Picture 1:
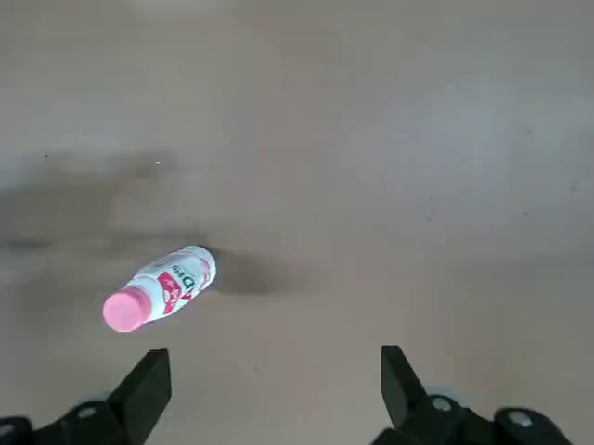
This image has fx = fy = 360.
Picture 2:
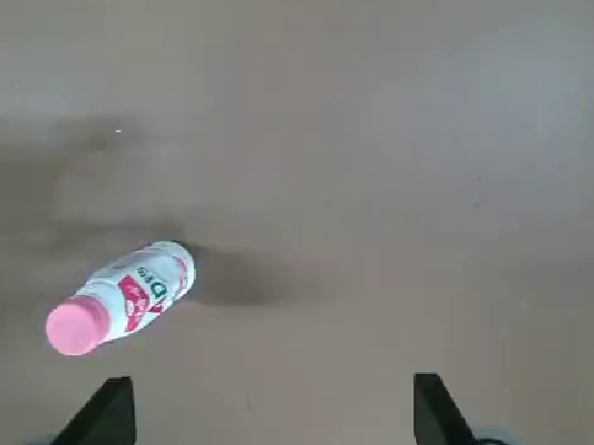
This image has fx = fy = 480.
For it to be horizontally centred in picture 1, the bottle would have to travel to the right.
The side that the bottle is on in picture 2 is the left.
